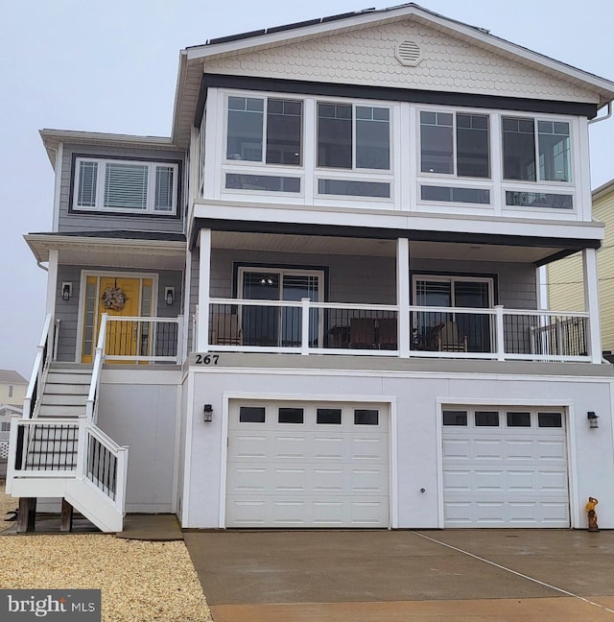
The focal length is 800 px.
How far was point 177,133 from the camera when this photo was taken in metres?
16.9

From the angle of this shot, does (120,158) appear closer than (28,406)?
No

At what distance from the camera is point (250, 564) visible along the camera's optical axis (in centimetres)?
915

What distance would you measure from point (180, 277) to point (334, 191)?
4934 millimetres

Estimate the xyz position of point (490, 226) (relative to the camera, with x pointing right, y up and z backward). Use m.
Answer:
(3.15, 1.46, -13.72)

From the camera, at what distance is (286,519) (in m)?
12.4

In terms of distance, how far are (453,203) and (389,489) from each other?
4.99 m

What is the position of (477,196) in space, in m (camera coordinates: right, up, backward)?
(2.97, 2.00, -13.95)

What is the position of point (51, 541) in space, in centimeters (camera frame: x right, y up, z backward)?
(-332, -300, -1040)

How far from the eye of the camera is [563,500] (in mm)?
13039

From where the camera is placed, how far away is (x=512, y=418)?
43.7 ft

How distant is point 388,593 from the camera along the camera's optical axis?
25.4ft

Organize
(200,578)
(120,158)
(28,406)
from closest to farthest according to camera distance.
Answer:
1. (200,578)
2. (28,406)
3. (120,158)

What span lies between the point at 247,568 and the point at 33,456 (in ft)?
13.9

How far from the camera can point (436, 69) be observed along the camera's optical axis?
14031 millimetres

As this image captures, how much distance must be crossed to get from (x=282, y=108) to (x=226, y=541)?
7.10 metres

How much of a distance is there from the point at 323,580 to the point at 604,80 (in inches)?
412

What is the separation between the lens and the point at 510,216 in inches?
549

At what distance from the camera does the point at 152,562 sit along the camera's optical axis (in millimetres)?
9062

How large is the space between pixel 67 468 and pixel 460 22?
9.89 meters

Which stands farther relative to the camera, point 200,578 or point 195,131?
point 195,131

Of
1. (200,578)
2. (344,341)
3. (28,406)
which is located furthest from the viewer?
(344,341)
